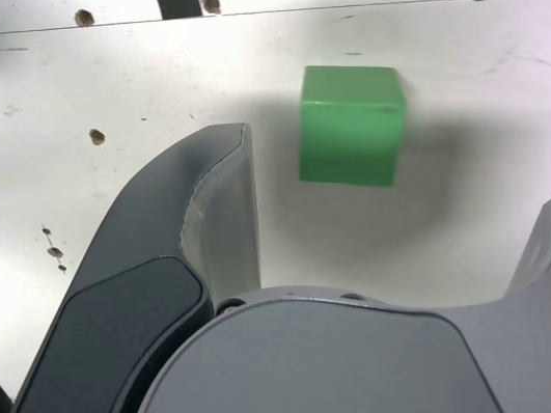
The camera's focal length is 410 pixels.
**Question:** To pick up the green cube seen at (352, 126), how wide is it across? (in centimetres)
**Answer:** Somewhere near 3.9 centimetres.

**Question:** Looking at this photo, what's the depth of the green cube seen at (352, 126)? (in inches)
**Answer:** 6.2 inches.

